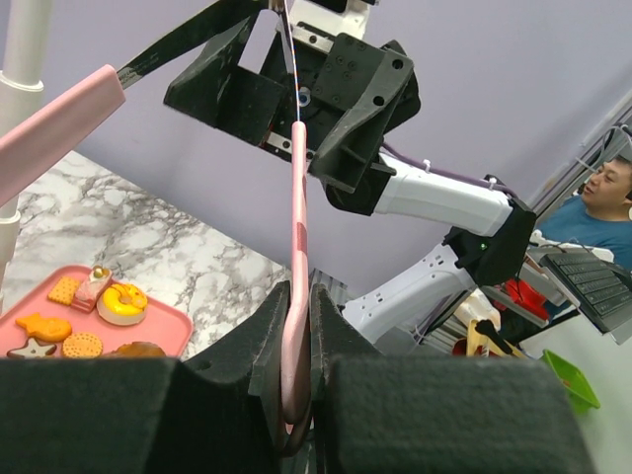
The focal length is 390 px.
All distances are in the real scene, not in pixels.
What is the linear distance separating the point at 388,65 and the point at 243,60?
0.538 m

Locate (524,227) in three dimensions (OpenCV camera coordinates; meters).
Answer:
(0.253, -0.018, 0.473)

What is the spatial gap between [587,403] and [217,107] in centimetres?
282.7

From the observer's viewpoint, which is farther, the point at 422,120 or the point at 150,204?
the point at 150,204

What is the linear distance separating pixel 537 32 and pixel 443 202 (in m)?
0.415

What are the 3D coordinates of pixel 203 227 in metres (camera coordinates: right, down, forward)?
(-0.254, -0.031, 0.854)

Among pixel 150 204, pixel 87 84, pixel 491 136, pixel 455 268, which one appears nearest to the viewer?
pixel 87 84

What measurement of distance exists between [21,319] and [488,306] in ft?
3.503

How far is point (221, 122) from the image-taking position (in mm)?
296

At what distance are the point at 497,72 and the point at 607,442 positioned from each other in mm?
2503

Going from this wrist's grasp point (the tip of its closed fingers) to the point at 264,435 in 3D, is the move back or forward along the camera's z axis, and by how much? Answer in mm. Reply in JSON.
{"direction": "back", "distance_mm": 84}

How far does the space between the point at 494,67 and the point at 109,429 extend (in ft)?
2.571

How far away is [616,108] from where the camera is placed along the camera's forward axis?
65.4 cm

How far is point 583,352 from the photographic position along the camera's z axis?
2517mm

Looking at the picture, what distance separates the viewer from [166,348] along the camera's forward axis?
1.906ft

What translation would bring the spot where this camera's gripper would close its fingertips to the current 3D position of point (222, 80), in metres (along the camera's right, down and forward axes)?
(-0.062, -0.133, 0.123)

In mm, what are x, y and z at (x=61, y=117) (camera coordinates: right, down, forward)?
(-107, -52, 158)

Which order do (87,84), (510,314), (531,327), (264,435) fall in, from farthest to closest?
(531,327), (510,314), (87,84), (264,435)

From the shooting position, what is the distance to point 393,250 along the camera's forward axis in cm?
88.7

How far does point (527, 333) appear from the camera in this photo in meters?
1.691

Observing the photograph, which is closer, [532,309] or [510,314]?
[532,309]

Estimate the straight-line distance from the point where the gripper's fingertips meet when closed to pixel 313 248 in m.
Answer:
0.765

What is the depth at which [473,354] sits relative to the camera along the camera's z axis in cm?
93.7

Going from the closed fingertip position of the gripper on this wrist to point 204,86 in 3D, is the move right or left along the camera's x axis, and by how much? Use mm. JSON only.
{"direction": "left", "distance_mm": 68}

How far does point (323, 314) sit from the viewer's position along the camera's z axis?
0.354 feet

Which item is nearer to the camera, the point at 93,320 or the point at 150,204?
the point at 93,320

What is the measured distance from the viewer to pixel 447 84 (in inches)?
27.29
